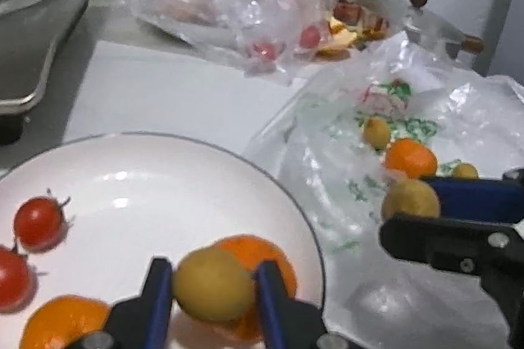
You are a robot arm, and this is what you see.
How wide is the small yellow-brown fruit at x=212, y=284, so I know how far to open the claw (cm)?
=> 2.5 cm
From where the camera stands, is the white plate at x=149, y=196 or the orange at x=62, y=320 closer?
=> the orange
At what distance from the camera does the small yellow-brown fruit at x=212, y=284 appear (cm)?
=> 10.8 cm
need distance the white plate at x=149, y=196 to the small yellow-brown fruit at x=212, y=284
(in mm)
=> 119 mm
